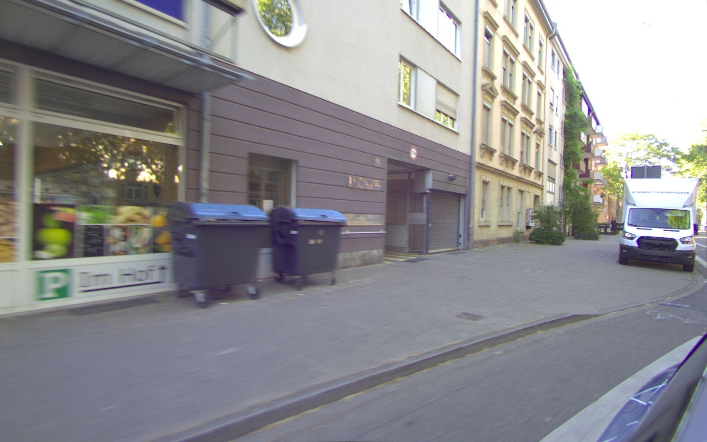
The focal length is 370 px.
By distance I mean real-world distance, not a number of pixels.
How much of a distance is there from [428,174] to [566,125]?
25.9 meters

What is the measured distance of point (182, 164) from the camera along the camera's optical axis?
606 cm

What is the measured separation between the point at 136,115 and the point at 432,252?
1016 cm

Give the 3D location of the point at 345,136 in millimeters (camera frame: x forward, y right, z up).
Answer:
(9035, -66, 1899)

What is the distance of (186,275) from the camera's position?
533 centimetres

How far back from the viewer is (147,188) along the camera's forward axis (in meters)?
6.20

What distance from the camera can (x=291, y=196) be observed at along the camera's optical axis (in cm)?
798

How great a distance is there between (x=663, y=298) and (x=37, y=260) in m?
10.9

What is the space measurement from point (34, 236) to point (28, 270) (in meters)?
0.41

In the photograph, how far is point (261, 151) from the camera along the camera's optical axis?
7.09m

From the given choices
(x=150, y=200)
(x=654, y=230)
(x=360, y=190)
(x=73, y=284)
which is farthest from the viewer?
(x=654, y=230)

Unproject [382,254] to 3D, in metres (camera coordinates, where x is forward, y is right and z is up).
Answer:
(12.26, 1.14, -1.21)

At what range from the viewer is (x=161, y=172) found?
21.0ft

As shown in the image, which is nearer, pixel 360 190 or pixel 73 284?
pixel 73 284

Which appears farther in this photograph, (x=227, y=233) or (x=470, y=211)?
(x=470, y=211)

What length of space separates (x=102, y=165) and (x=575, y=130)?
117 feet

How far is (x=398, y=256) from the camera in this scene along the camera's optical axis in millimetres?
11788

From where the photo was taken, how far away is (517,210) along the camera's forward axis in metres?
20.8

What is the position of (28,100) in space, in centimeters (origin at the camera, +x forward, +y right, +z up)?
(523, -458, 161)

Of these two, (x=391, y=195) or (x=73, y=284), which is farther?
(x=391, y=195)

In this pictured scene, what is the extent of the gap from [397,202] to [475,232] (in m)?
3.73

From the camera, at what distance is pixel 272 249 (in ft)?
23.8

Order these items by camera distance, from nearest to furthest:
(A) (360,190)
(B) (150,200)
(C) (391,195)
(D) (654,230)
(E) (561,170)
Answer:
(B) (150,200)
(A) (360,190)
(D) (654,230)
(C) (391,195)
(E) (561,170)
